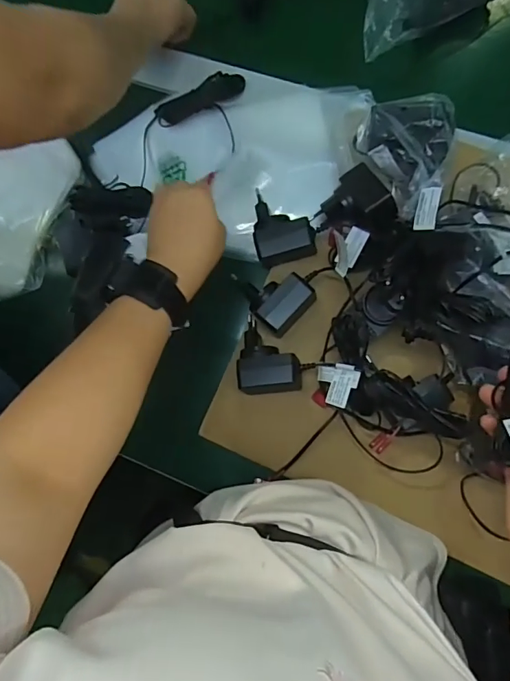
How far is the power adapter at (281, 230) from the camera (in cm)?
48.0
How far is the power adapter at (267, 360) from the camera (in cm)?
46.8
